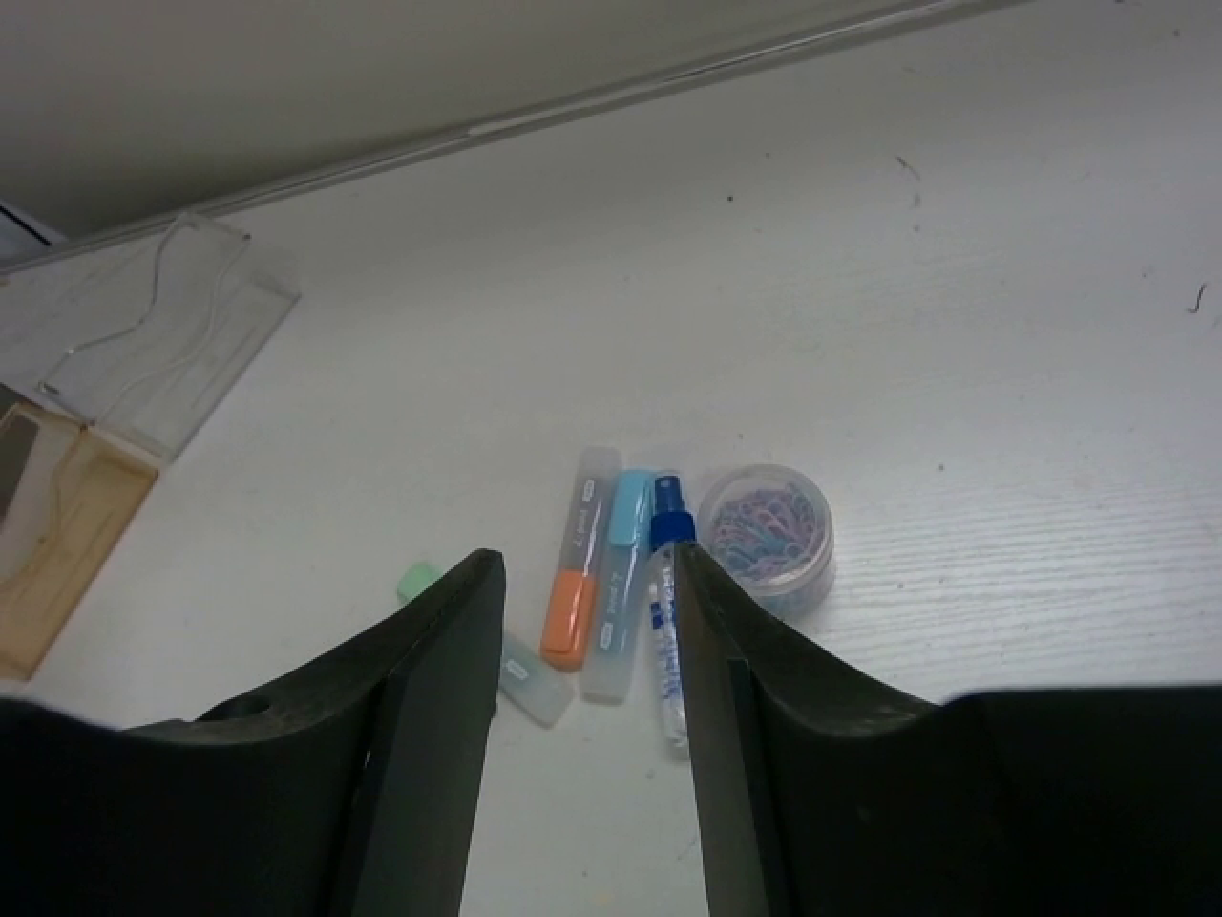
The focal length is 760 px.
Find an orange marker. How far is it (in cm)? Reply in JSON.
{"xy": [569, 610], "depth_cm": 37.6}
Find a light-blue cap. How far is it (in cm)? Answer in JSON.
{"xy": [634, 491], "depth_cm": 39.3}
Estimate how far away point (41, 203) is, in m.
0.726
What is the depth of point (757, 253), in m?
0.459
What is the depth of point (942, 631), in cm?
33.8
